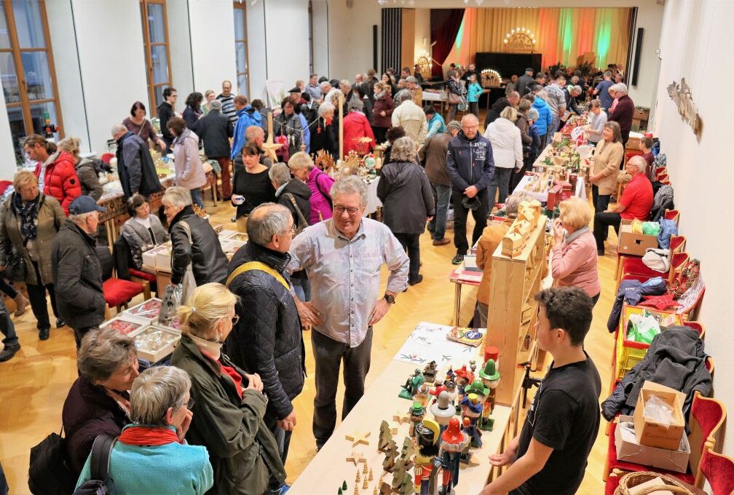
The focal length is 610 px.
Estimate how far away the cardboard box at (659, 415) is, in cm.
324.8
